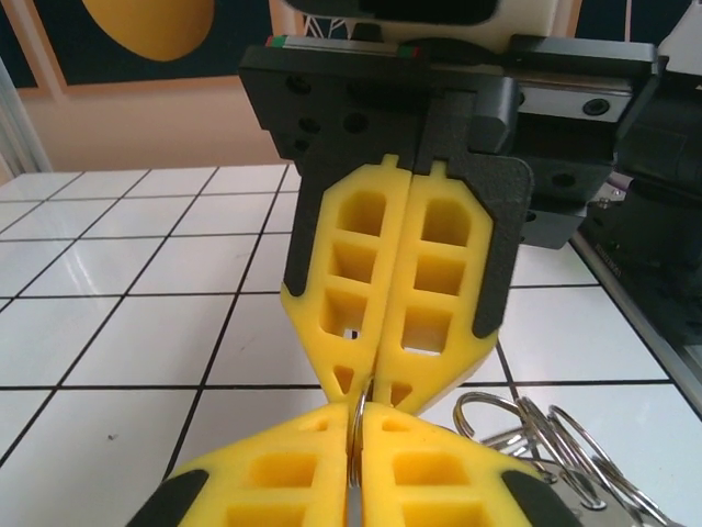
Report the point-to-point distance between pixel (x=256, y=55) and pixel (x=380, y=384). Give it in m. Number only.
0.09
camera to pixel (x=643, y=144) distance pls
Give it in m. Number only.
0.30
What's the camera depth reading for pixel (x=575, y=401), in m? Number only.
0.26
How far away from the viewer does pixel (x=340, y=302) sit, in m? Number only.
0.10
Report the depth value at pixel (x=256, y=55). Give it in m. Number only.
0.11
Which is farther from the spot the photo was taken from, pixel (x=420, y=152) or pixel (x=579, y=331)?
pixel (x=579, y=331)
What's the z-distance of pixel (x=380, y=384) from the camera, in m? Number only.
0.10
